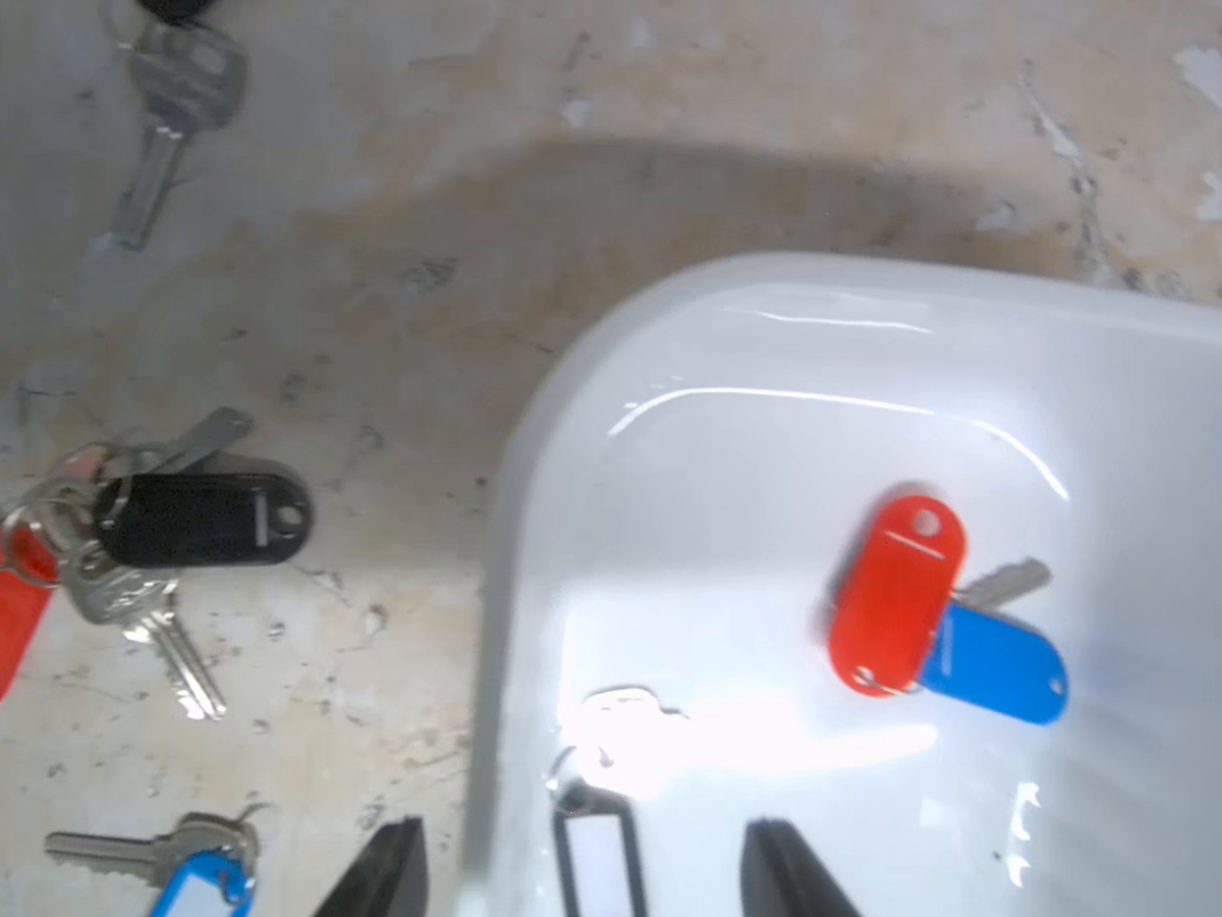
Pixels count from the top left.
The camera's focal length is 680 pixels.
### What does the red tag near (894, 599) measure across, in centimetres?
2.4

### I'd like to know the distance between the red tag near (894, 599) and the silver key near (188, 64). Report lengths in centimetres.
21.0

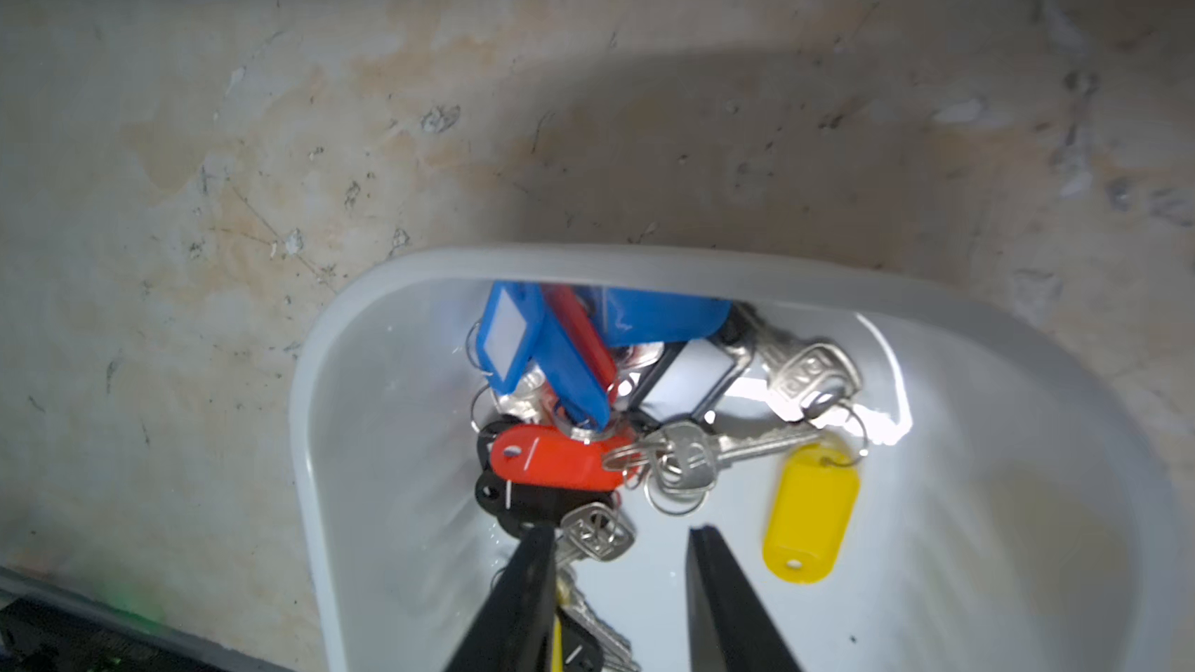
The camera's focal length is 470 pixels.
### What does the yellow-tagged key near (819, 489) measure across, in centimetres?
2.2

